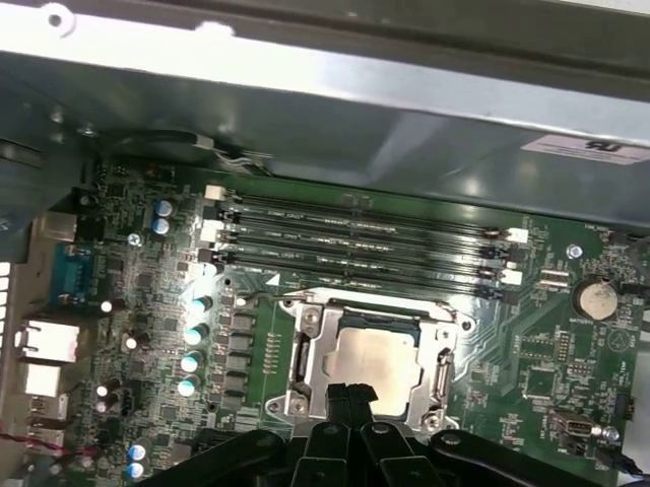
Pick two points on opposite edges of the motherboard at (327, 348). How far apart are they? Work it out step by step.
Actual size ≈ 28.2 cm
Edges: (87, 321), (631, 382)
Apparent size = √((631 - 87)² + (382 - 321)²) = 547 px
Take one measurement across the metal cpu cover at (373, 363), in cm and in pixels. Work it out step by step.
Actual size ≈ 8.3 cm
Edges: (292, 353), (451, 374)
Apparent size = √((451 - 292)² + (374 - 353)²) = 160 px
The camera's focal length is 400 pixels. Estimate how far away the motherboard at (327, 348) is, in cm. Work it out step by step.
Distance from the camera = focal length × actual size / apparent size = 400 × 28.2 / 547 = 20.6 cm
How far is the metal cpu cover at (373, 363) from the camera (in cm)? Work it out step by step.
Distance from the camera = focal length × actual size / apparent size = 400 × 8.3 / 160 = 20.8 cm
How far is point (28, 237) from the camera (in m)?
0.17
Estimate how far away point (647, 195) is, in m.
0.14
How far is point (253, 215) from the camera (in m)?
0.20
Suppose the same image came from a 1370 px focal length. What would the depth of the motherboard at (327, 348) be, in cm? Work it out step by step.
Distance from the camera = focal length × actual size / apparent size = 1370 × 28.2 / 547 = 70.6 cm
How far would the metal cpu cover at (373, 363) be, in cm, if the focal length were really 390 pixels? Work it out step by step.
Distance from the camera = focal length × actual size / apparent size = 390 × 8.3 / 160 = 20.2 cm
